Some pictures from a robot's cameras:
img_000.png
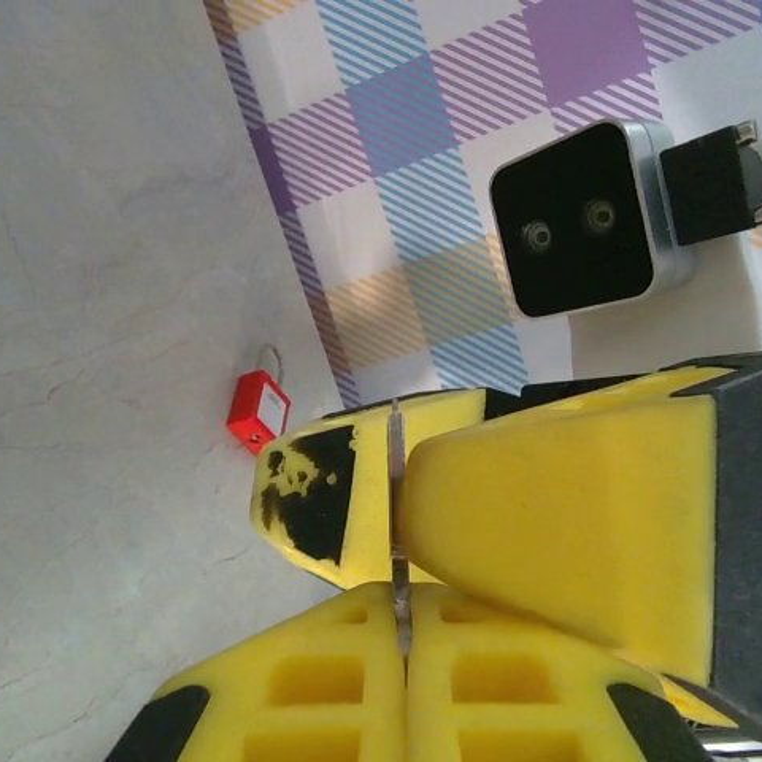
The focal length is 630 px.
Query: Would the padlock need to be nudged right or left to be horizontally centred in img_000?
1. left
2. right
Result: 2
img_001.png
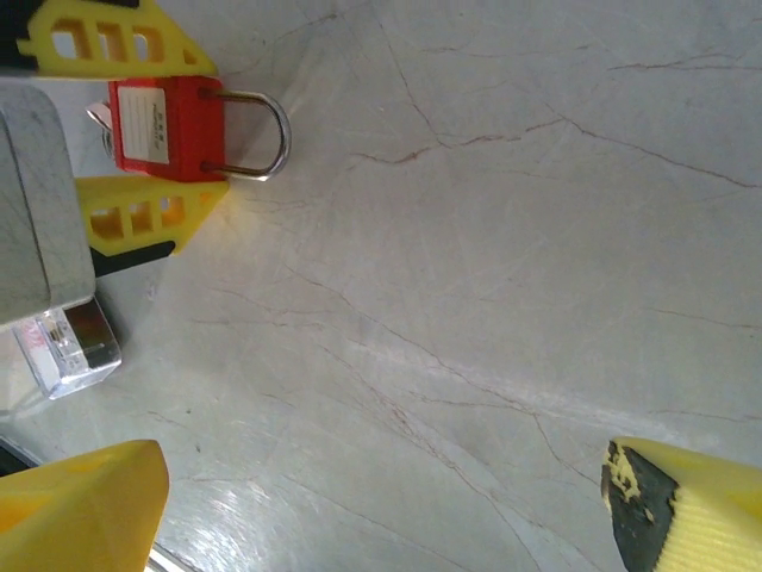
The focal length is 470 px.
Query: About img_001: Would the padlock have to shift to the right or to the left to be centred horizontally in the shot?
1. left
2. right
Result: 2
